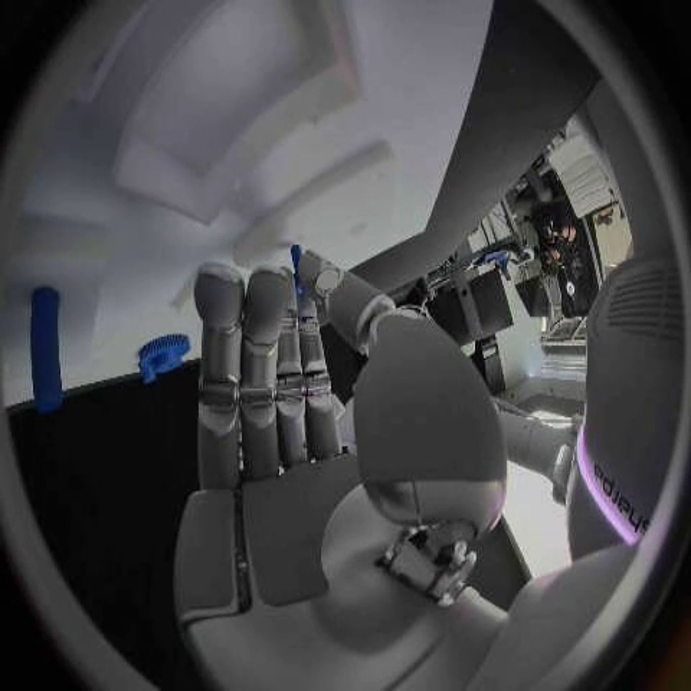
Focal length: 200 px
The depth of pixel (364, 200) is 11.8 centimetres.
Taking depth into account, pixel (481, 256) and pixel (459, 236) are 86.9 centimetres apart.
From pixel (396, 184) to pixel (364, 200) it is 2.5 centimetres.
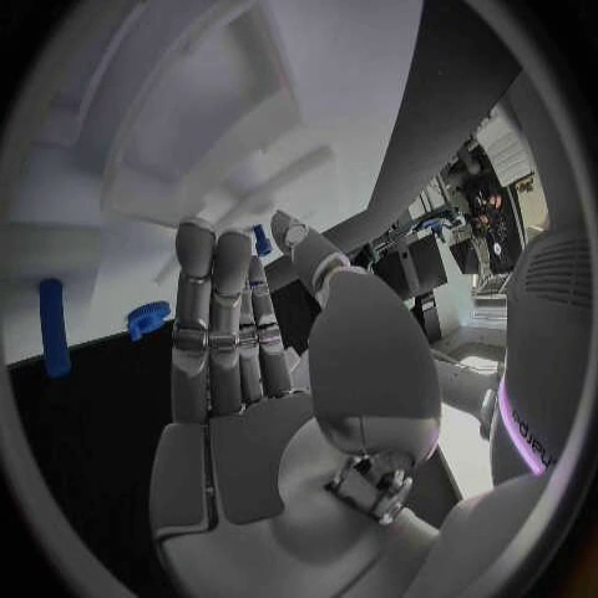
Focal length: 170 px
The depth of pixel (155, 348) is 57.3 centimetres.
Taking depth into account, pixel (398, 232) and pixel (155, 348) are 147.0 centimetres apart.
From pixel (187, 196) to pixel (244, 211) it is 4.1 centimetres.
